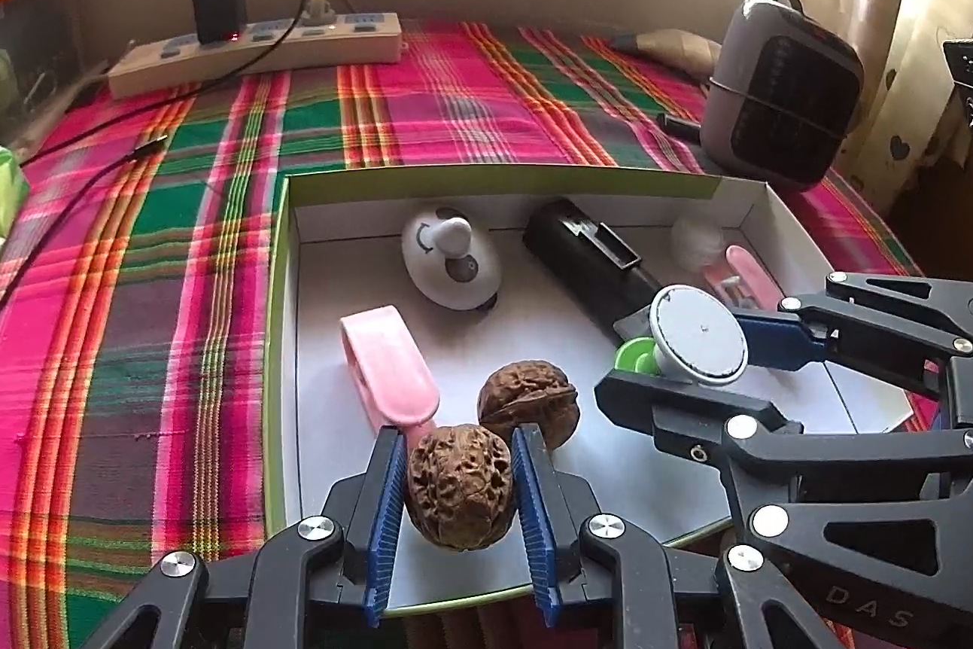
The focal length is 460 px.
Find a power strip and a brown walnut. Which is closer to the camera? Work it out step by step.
Power strip: pixel (359, 38), depth ≈ 30.6 cm
Brown walnut: pixel (459, 473), depth ≈ 9.9 cm
Comparison: 9.9 < 30.6
Closer: brown walnut
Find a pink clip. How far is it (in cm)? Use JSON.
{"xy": [396, 388], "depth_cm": 12.4}
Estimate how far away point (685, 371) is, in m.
0.111
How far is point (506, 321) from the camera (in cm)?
17.3
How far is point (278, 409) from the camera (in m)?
0.113
